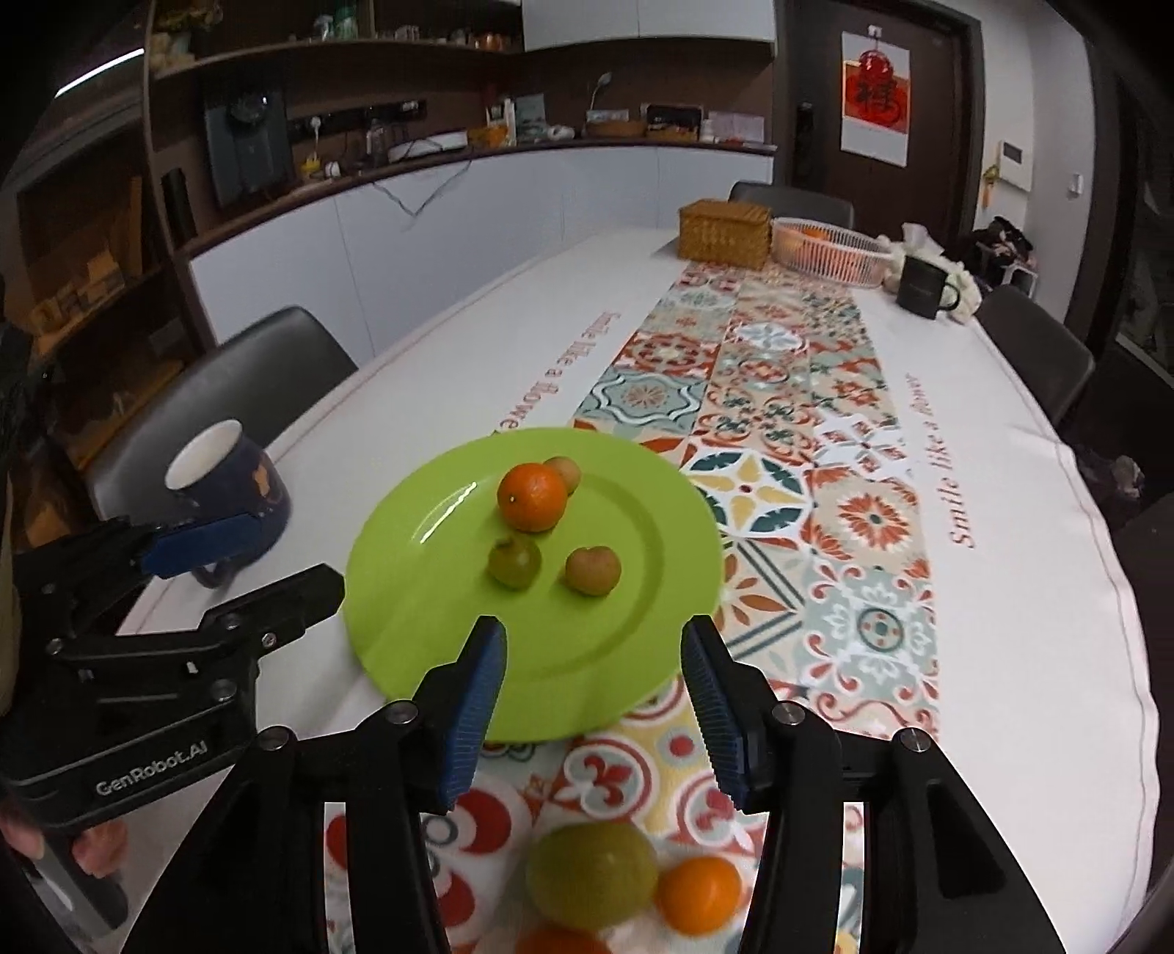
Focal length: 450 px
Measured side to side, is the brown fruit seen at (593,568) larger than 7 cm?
No
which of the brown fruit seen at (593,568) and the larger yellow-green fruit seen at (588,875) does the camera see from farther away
That's the brown fruit.
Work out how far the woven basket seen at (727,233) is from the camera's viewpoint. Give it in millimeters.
I'd estimate 650 mm.
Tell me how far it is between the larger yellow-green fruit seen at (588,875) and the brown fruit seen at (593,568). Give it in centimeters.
My estimate is 14.9 cm.
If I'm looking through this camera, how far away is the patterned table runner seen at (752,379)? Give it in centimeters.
The patterned table runner seen at (752,379) sits about 40.4 cm away.
